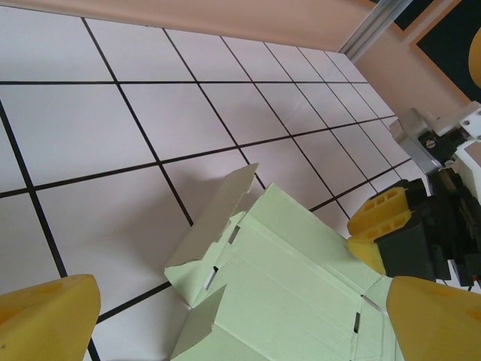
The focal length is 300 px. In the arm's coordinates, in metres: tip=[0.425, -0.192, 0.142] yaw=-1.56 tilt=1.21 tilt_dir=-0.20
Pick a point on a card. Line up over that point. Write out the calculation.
Card: at (301, 279)
Going straight down, the gripper lands at: (138, 356)
Error right in the picture ≈ 0.136 m
Error up in the picture ≈ 0.075 m
Picture right, in the arm's axes = (cos(yaw), sin(yaw)) = (cos(-1.56), sin(-1.56)) = (0.011, -1.000)
Picture up, in the arm's axes = (-sin(yaw), cos(yaw)) = (1.000, 0.011)
Move = error right × picture right + error up × picture up = 0.136 × (0.011, -1.000) + 0.075 × (1.000, 0.011) = (0.076, -0.135) m
New position = tip + move = (0.425, -0.192) + (0.076, -0.135) = (0.501, -0.327) m
Length of the move = √(0.076² + (-0.135)²) = 0.155 m
Lined up before the move (within 0.02 m)? 0.155 ≥ 0.02, so no
